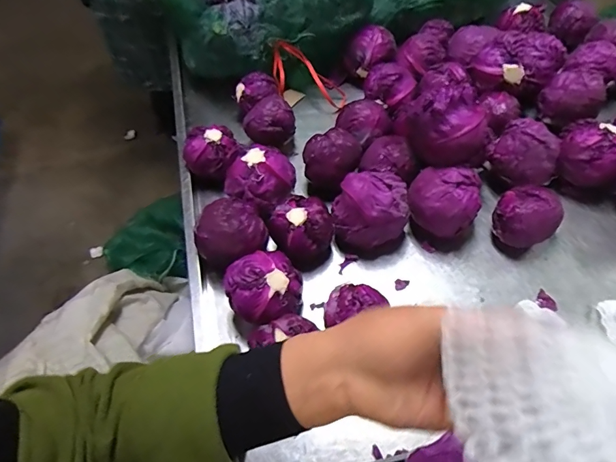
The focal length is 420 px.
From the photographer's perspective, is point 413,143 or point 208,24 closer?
point 413,143

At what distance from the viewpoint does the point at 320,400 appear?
10.61 inches

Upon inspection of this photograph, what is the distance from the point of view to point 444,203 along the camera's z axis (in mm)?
690

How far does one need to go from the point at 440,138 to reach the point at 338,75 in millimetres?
419

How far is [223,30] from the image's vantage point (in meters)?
0.848

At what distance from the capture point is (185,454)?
0.289 metres

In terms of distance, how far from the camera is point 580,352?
8.28 inches

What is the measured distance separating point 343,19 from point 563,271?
66.3cm

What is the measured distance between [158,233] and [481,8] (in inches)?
51.52

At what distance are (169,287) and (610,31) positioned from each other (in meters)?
1.403

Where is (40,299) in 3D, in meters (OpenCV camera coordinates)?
(-1.117, 0.284, 1.724)

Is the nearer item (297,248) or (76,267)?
(297,248)

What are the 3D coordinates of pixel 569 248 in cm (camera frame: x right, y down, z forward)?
(46.3, 3.0, 74.3)

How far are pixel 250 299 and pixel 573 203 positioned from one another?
0.642 m

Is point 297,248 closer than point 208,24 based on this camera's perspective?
Yes

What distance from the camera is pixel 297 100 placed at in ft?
3.242

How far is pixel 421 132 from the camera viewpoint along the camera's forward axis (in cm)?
71.3

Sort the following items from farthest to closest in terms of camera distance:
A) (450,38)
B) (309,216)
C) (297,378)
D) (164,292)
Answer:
(164,292) > (450,38) > (309,216) > (297,378)

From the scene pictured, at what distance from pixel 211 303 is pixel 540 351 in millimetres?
571

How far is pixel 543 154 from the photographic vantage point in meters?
0.740

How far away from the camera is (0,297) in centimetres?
167.7

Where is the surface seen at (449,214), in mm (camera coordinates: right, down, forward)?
(233, -28, 691)

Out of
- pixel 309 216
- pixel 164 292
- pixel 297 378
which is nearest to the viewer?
pixel 297 378
